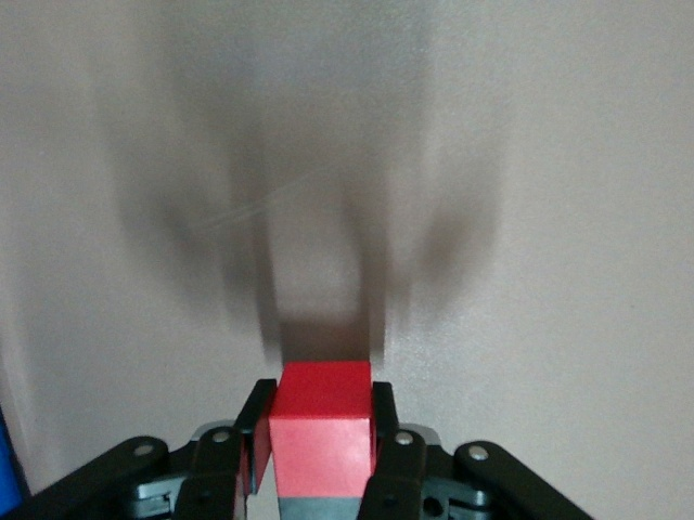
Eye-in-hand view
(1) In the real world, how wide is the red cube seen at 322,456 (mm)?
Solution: 32 millimetres
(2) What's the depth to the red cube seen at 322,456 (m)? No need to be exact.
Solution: 0.13 metres
